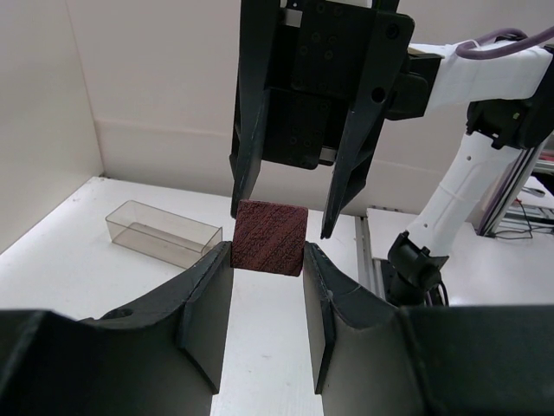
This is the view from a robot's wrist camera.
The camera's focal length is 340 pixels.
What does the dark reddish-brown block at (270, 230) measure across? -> roughly 29 mm
